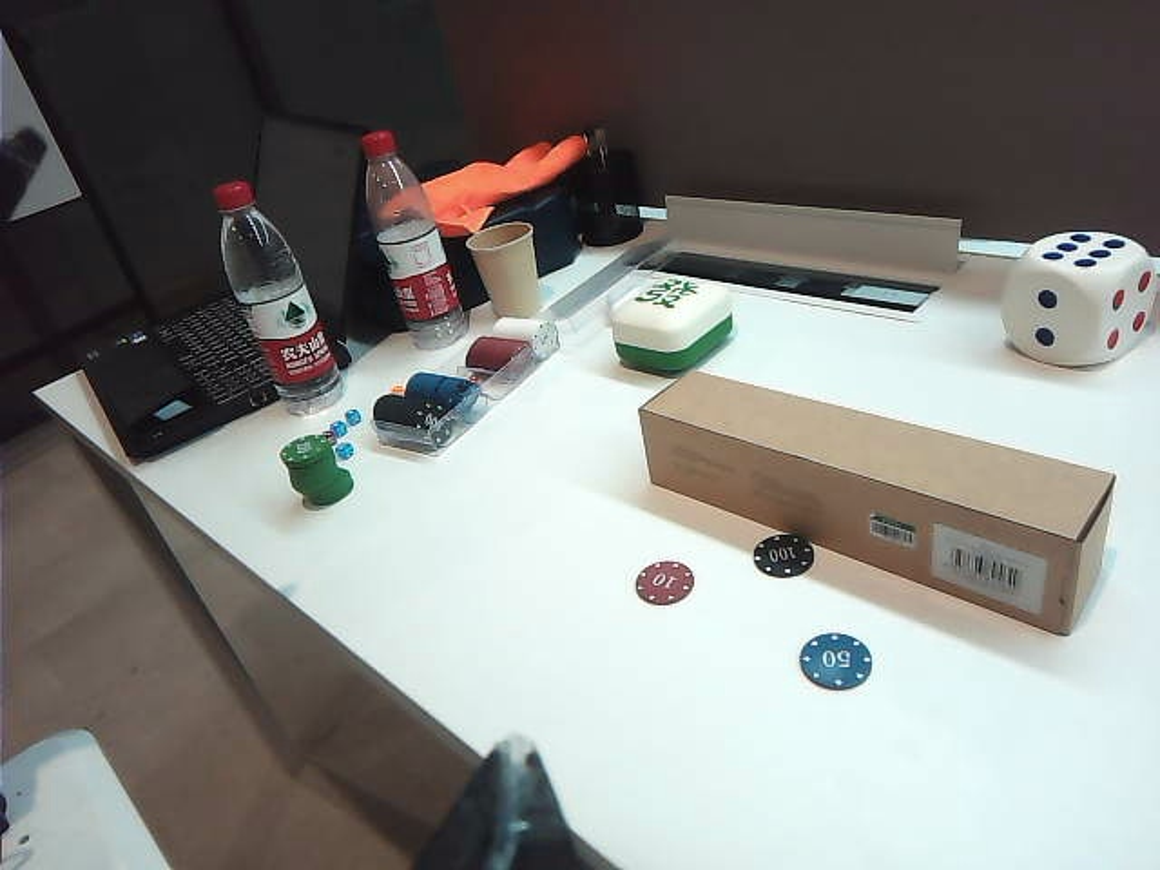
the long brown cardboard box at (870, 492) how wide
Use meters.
0.092
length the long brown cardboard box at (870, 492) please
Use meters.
0.293
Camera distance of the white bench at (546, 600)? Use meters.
0.547
